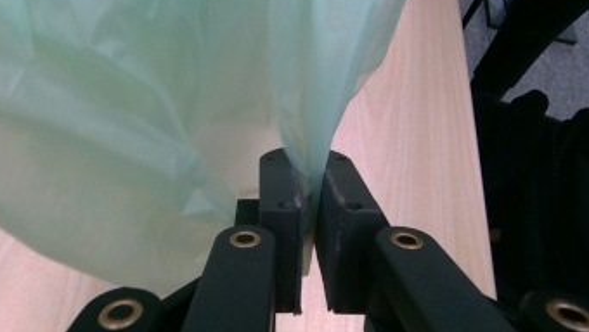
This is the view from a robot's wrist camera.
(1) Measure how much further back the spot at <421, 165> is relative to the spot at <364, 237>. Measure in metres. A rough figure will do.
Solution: about 0.16 m
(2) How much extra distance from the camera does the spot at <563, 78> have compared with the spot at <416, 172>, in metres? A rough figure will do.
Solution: about 0.98 m
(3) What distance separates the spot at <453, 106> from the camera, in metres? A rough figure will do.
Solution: about 0.26 m
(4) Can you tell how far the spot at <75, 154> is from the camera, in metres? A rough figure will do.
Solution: about 0.21 m
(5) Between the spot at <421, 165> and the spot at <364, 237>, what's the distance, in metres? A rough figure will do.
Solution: about 0.17 m
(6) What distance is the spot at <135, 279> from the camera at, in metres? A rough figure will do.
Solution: about 0.19 m
